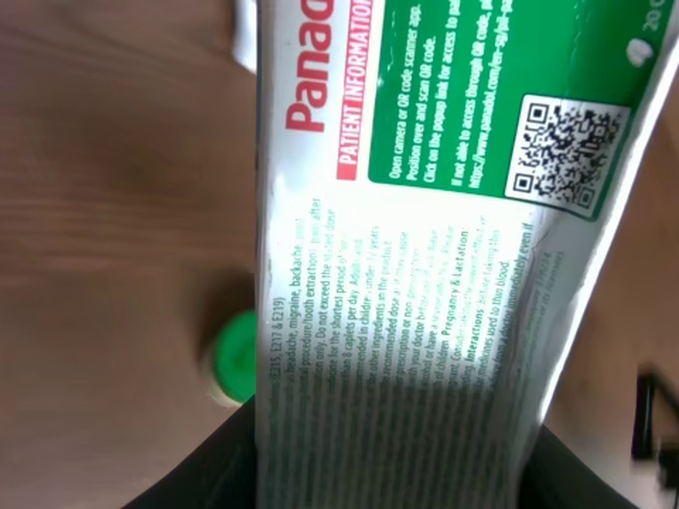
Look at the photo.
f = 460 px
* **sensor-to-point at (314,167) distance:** 0.06 m
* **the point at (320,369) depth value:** 0.07 m
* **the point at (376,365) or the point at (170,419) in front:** The point at (376,365)
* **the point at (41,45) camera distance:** 0.41 m
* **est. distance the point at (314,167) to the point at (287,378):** 0.03 m
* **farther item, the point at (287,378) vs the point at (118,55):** The point at (118,55)
